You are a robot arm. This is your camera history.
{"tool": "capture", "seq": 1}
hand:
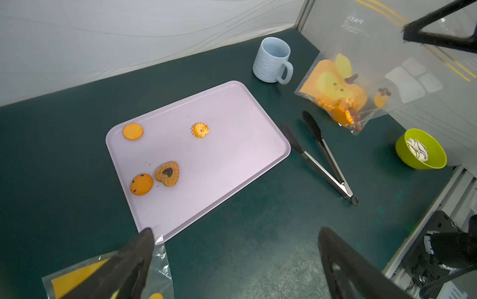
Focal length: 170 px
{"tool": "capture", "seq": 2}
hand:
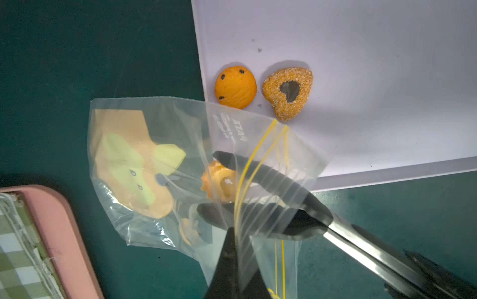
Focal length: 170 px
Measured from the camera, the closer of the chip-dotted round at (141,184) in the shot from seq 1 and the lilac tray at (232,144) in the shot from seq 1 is the chip-dotted round.
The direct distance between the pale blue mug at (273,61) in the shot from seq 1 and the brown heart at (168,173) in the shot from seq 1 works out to 402 millimetres.
